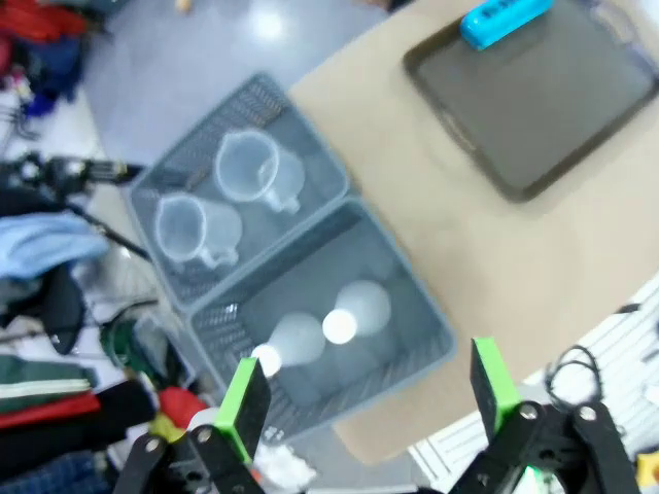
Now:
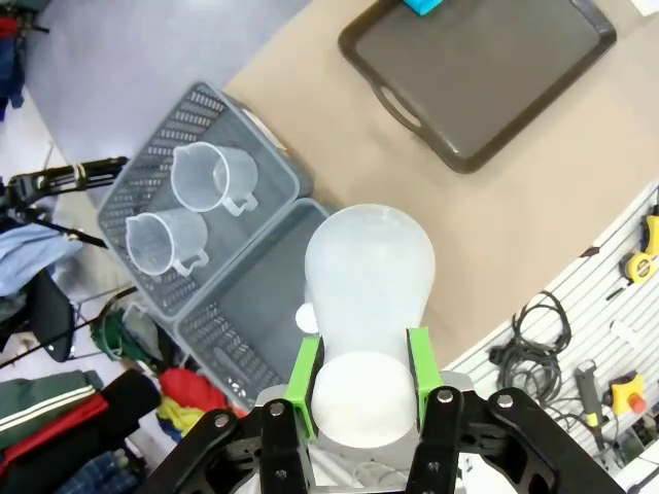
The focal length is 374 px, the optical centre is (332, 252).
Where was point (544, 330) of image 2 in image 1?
[576, 389]
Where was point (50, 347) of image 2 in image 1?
[56, 339]
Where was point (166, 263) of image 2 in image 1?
[193, 249]
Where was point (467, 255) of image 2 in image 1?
[510, 291]
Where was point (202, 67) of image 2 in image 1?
hidden
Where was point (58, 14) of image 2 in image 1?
[126, 22]
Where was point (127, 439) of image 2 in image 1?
[110, 447]
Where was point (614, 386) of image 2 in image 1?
[640, 456]
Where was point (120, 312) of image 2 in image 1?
[134, 321]
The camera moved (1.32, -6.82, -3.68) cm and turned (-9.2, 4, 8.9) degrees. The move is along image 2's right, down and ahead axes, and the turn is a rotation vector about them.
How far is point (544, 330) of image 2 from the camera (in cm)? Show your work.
Match in image 1: (576, 389)
Lens distortion: too large to triangulate
Estimated depth ≈ 68.1 cm
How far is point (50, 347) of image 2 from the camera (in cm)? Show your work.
Match in image 1: (56, 339)
Lens distortion: too large to triangulate
Estimated depth ≈ 147.8 cm
